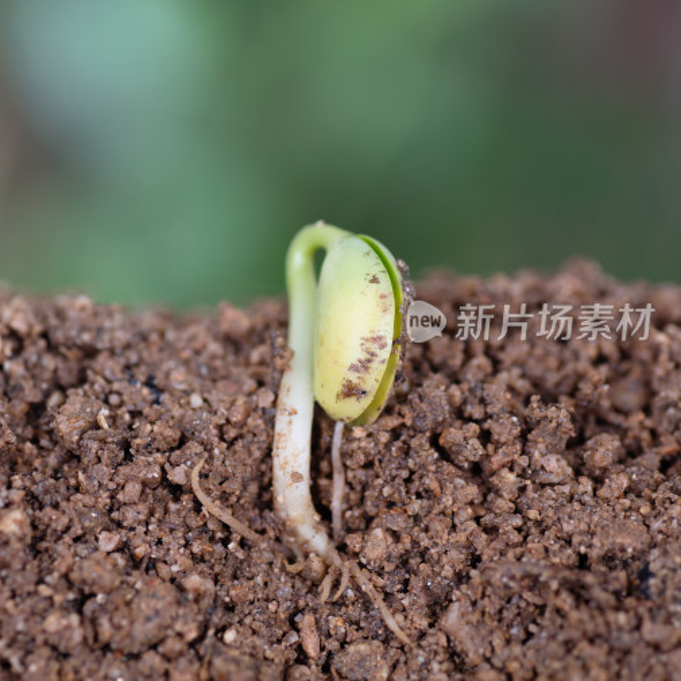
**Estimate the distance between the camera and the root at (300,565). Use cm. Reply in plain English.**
The camera is separated from the root at (300,565) by 9.6 centimeters.

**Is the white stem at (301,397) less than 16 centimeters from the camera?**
Yes

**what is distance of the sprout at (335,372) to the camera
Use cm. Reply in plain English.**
The camera is separated from the sprout at (335,372) by 9.5 centimeters.

